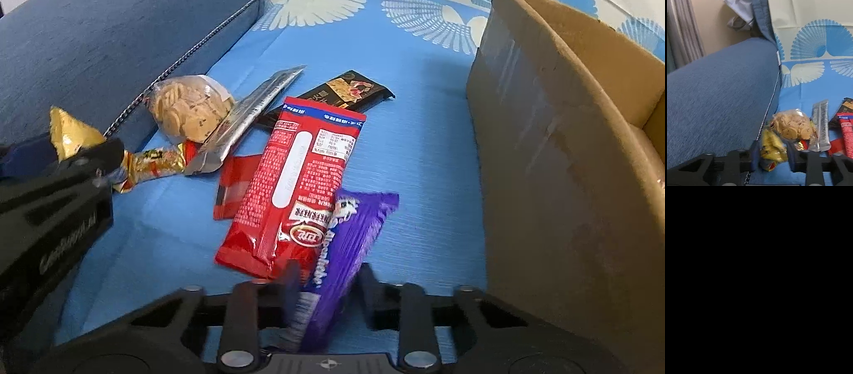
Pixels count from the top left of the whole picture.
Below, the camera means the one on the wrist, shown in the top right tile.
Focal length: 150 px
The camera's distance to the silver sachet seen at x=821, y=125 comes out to two hundred forty-four millimetres.
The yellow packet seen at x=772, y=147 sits one hundred thirty-five millimetres from the camera.
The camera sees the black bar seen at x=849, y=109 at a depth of two hundred fifty-eight millimetres.
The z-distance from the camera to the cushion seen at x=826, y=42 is five hundred five millimetres.
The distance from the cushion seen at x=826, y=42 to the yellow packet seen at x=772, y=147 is five hundred eleven millimetres.
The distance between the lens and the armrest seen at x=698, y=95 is one hundred forty-four millimetres.
